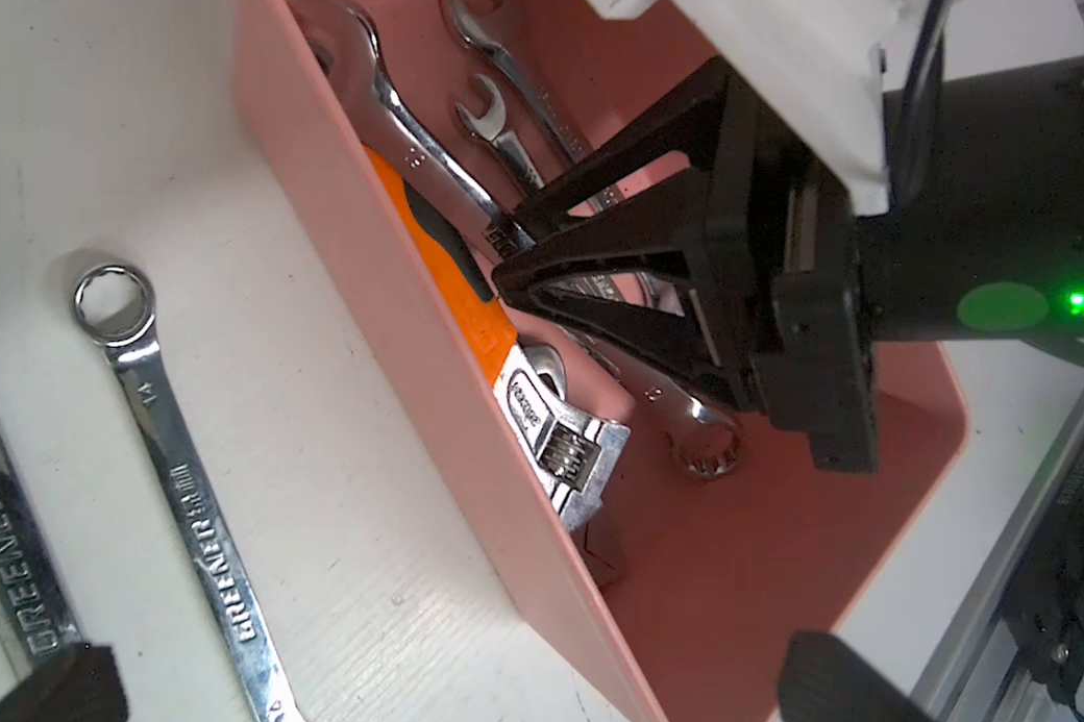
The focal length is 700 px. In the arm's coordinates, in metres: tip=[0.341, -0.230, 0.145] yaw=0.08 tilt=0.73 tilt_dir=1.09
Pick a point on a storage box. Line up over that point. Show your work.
Storage box: pixel (749, 553)
Going straight down, the gripper lands at: (269, 506)
Error right in the image ~ 0.150 m
Error up in the image ~ -0.019 m
Image right, in the arm's axes = (cos(yaw), sin(yaw)) = (cos(0.08), sin(0.08)) = (0.997, 0.080)
Image up, in the arm's axes = (-sin(yaw), cos(yaw)) = (-0.080, 0.997)
Move = error right * image right + error up * image up = 0.150 * (0.997, 0.080) + (-0.019) * (-0.080, 0.997) = (0.151, -0.007) m
Goal = tip + move = (0.341, -0.230) + (0.151, -0.007) = (0.492, -0.237) m
Length of the move = sqrt(0.151**2 + (-0.007)**2) = 0.151 m
Already lined up (within 0.02 m)? 0.151 >= 0.02, so no
